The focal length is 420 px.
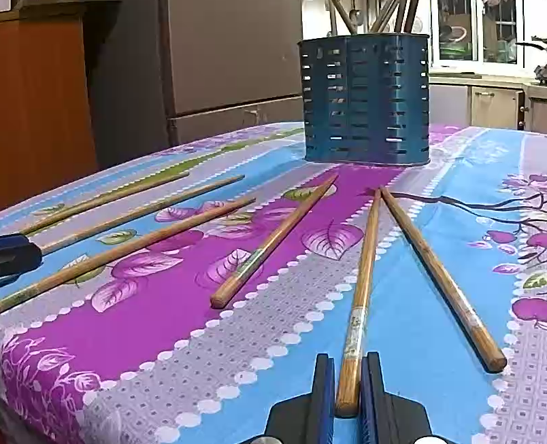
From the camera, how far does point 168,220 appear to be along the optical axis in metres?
0.318

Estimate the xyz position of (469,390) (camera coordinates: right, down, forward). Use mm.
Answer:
(60, 52, 112)

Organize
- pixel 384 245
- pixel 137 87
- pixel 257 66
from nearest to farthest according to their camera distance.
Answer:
pixel 384 245 → pixel 137 87 → pixel 257 66

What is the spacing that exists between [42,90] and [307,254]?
95.0 centimetres

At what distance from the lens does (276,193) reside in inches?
14.06

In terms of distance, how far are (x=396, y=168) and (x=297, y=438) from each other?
0.359 metres

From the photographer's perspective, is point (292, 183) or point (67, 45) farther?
point (67, 45)

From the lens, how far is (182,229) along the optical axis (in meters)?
0.290

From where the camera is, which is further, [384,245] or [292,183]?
[292,183]

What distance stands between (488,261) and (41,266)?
28.2 cm

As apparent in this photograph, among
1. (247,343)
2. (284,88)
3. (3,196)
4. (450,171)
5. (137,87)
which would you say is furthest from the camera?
(284,88)

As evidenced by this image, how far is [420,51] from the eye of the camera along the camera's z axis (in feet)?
1.251

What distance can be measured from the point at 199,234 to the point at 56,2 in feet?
3.011

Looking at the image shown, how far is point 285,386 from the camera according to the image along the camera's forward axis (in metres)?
0.129

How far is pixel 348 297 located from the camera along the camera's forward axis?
0.588 feet

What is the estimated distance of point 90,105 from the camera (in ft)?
3.825

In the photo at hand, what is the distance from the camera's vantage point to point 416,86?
39.3 centimetres

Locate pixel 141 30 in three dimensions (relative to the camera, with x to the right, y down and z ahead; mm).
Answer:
(-348, -482, 946)

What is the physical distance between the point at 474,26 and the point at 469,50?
0.733ft

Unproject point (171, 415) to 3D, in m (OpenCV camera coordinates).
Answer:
(-0.034, 0.059, 0.120)

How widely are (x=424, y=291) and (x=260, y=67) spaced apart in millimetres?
1089

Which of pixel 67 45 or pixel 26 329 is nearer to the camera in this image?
pixel 26 329

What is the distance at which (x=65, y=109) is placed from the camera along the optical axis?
37.52 inches
